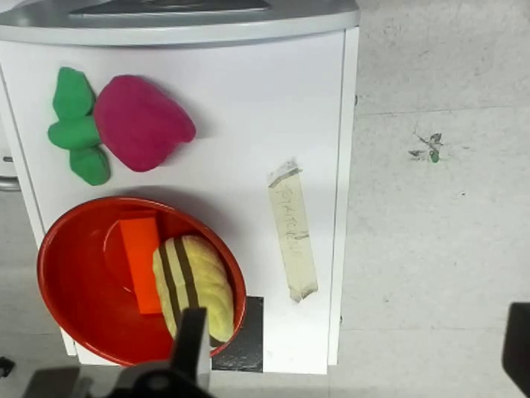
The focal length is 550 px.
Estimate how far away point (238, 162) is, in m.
0.398
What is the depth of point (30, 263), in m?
1.484
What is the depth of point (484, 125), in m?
1.147
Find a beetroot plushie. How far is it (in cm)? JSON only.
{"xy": [144, 125], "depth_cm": 34.6}
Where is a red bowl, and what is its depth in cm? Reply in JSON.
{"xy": [85, 282], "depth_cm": 45.3}
